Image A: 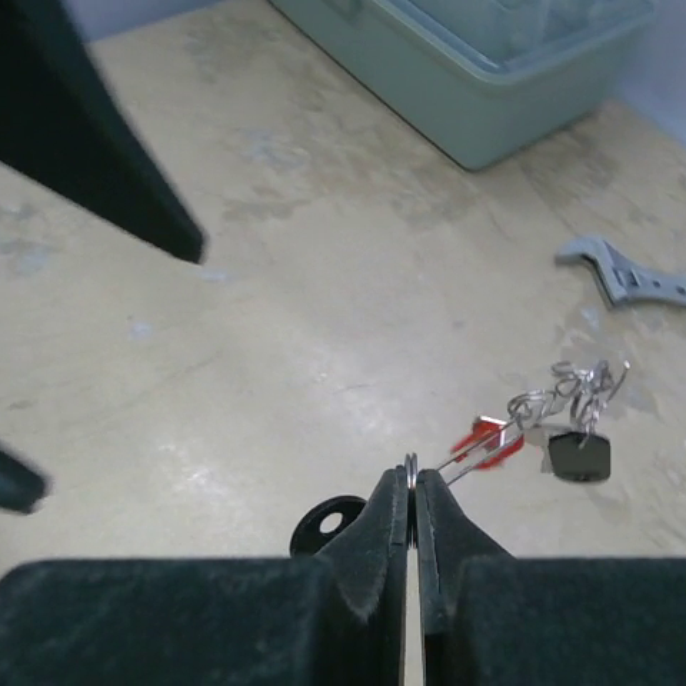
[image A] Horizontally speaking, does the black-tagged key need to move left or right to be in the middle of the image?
left
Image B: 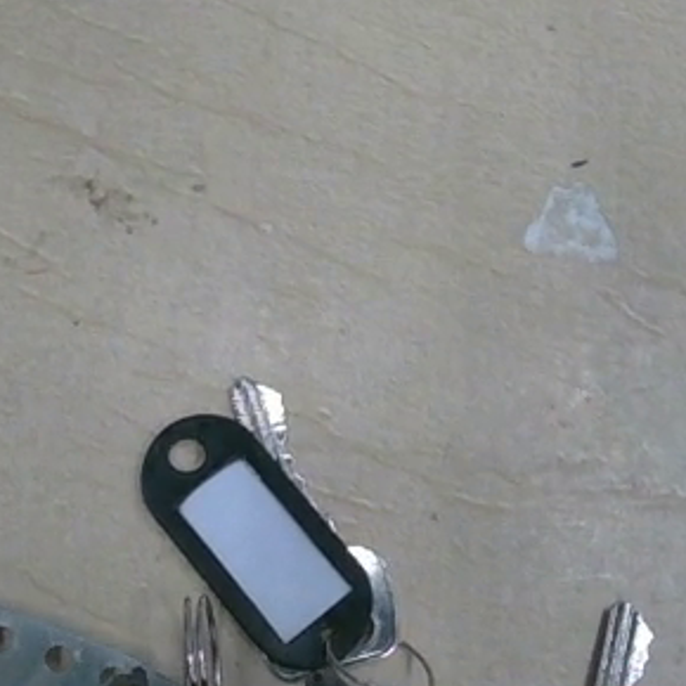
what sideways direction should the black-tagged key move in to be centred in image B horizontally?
right
